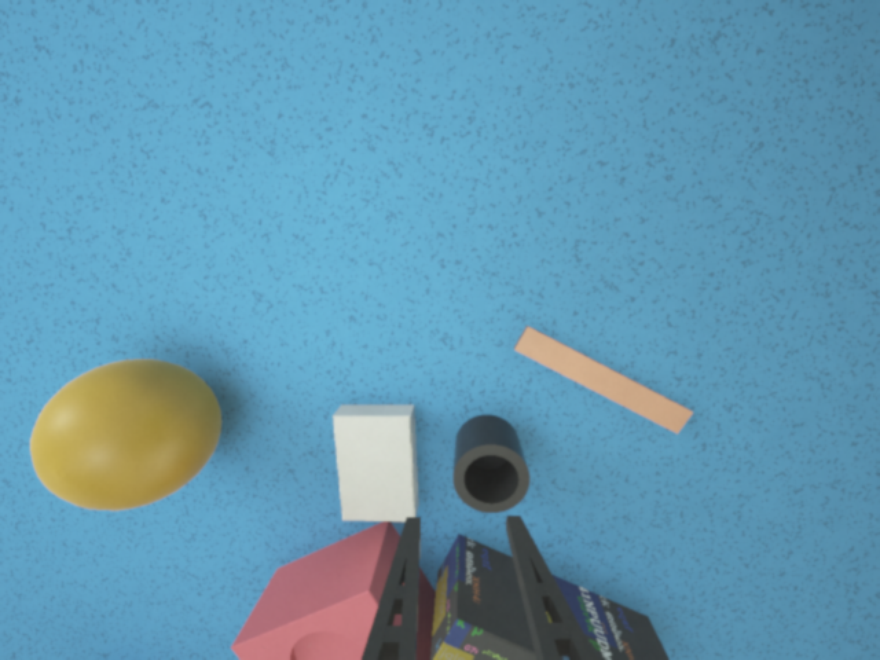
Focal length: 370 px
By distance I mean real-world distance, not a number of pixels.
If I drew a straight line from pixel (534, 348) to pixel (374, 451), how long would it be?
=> roughly 0.10 meters
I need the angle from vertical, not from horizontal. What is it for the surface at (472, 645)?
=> roughly 90 degrees
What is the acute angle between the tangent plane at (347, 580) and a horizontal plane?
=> roughly 90 degrees
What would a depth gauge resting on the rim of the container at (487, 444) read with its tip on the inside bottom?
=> roughly 0.03 meters
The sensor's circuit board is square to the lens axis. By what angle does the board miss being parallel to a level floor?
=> roughly 13 degrees
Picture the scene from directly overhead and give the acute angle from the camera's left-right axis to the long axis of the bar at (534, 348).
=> roughly 27 degrees
